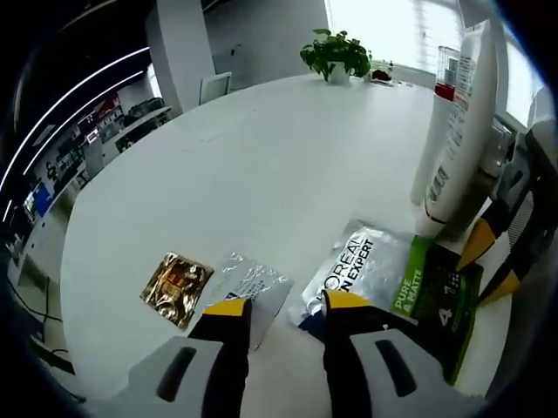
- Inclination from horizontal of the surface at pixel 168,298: 0°
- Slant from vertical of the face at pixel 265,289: 90°
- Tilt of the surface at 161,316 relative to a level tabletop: 0°
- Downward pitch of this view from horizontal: 45°
